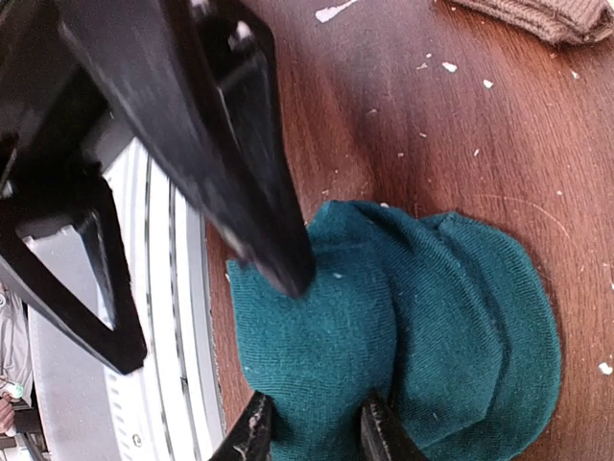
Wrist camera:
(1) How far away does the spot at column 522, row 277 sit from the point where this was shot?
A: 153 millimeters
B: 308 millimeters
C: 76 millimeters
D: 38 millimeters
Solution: C
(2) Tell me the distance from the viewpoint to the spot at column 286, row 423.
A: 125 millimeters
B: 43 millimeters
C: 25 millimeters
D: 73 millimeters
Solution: D
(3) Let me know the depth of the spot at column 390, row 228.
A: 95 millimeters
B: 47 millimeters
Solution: A
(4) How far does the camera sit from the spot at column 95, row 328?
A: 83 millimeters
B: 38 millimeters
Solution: A
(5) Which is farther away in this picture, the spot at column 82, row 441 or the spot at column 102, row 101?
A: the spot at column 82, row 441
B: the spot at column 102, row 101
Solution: A
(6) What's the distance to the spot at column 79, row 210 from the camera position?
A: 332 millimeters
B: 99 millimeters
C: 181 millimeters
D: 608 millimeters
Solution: B
